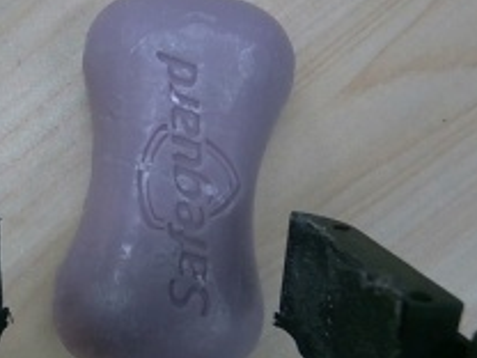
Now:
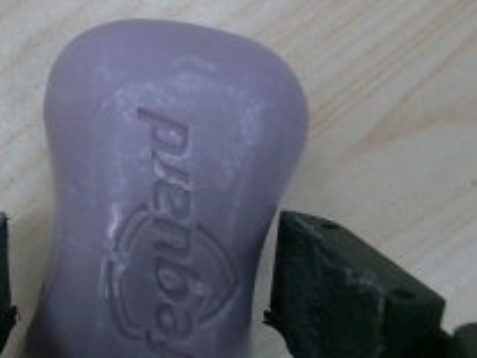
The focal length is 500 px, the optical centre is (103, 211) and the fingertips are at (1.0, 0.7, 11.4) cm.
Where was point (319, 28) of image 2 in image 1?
out of view
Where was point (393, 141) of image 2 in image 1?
[372, 87]
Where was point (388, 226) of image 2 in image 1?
[371, 158]
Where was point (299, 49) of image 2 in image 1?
[290, 13]
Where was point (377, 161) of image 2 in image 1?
[359, 105]
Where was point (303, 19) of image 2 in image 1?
out of view
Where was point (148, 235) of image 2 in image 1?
[168, 148]
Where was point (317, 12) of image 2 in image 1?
out of view
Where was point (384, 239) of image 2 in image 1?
[367, 171]
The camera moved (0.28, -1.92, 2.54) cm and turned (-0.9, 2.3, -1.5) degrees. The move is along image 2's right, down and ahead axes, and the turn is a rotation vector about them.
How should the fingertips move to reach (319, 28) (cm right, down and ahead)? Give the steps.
Match in image 1: out of view, so can't triangulate
Depth by eye: about 11.9 cm
Right of the camera = (x - centre x) * depth / focal length = (319 - 103) * 11.9 / 500 = 5.1 cm
Down from the camera = (y - centre y) * depth / focal length = (28 - 211) * 11.9 / 500 = -4.4 cm
From the fingertips = (right, down, depth) - fingertips = (5.1, -4.4, 11.9) - (1.0, 0.7, 11.4) = (4.1, -5.1, 0.5) cm
Between the fingers? no
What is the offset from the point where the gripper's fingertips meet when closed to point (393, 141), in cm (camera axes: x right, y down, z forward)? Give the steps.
Match in image 1: (372, 87)
Lens distortion: small
Without the rotation = (372, 87) rotated by (0.9, -2.3, 1.5) degrees = (351, 88)
Shift in y = 88 - 141 = -53 px
Pixels from centre = 88 - 211 = -123 px
Depth = (focal length * move down - pixels from centre * move ahead) / shift = (500 * (-1.92) - (-123) * 2.54) / (-53) = (-960 - (-312.42)) / (-53) = -647.58 / (-53) = 12.2 cm
Right of the camera = (x - centre x) * depth / focal length = (393 - 103) * 12.2 / 500 = 7.1 cm
Down from the camera = (y - centre y) * depth / focal length = (141 - 211) * 12.2 / 500 = -1.7 cm
From the fingertips = (right, down, depth) - fingertips = (7.1, -1.7, 12.2) - (1.0, 0.7, 11.4) = (6.1, -2.4, 0.8) cm
Between the fingers? no
